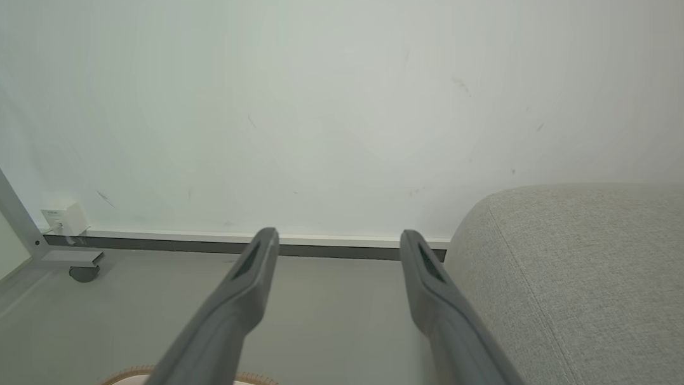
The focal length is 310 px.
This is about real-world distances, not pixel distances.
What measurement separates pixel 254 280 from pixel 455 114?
61.0cm

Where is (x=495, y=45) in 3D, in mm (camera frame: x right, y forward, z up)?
(264, 552, 254)

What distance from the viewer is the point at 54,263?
0.77m

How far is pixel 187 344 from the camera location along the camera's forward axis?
6.5 cm

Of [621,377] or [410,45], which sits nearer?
[621,377]

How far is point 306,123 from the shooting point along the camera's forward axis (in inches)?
26.18

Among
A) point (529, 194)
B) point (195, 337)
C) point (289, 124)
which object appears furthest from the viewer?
point (289, 124)

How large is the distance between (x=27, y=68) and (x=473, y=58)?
0.95 meters

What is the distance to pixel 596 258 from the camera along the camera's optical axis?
0.28 m

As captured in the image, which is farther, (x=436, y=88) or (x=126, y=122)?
(x=126, y=122)

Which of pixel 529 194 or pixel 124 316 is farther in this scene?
pixel 124 316

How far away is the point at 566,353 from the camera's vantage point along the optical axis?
0.23 metres

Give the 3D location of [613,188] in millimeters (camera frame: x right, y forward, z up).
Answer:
(342, 383, 6)

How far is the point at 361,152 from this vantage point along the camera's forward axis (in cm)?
67.9

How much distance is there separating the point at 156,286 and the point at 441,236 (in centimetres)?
72.5

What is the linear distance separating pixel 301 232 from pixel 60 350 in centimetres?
58.0

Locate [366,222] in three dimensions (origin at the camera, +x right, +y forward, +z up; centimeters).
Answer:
(5.8, 76.1, -7.2)

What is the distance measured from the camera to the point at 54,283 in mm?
793

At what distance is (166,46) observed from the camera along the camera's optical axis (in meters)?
0.63

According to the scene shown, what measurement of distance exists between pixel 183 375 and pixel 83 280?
3.275 feet

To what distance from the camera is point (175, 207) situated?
0.82m

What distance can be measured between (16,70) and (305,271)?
818 mm

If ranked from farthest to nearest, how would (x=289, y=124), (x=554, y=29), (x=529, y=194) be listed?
(x=289, y=124), (x=554, y=29), (x=529, y=194)
